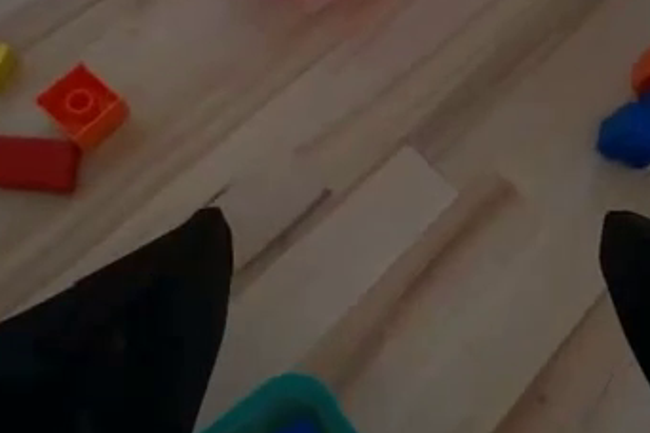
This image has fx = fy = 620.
**If the robot kept only the left half of the image, would the small blue block at (639, 131) still be visible?**
No

**Taking x to grow rightward, would the offset dx = x_object - x_centre for the small blue block at (639, 131) be positive or negative?**
Positive

